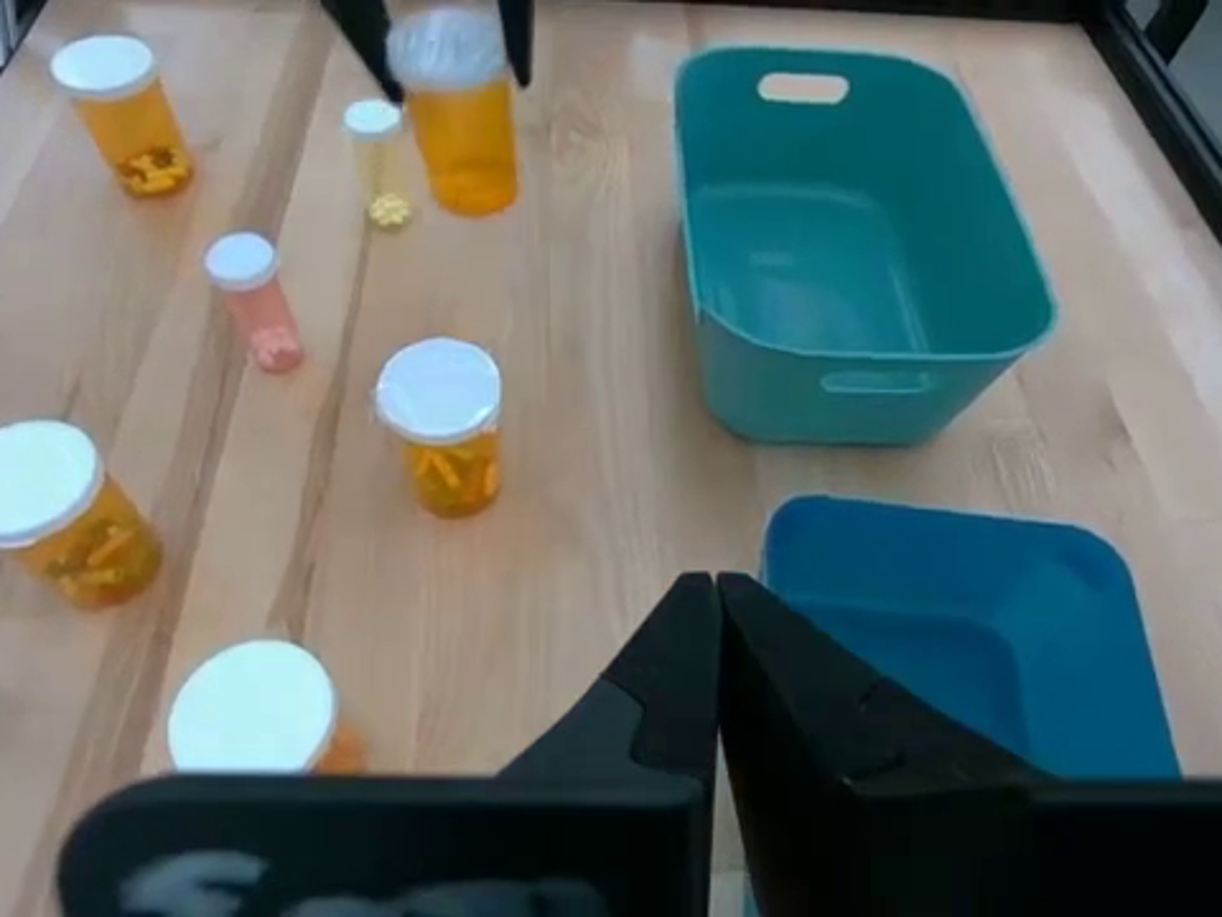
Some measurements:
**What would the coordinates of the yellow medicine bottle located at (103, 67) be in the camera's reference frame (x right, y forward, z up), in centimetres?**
-25.2, 38.9, 18.9

